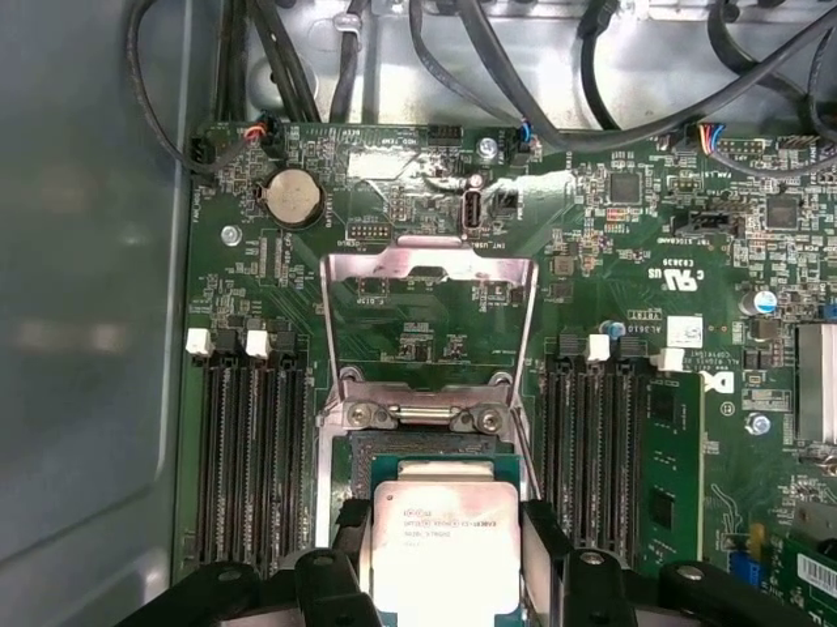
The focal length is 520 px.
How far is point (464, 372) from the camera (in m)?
0.190
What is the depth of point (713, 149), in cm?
17.5
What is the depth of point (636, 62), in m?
0.209
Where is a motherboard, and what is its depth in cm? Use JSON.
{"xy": [440, 290], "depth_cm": 19.1}
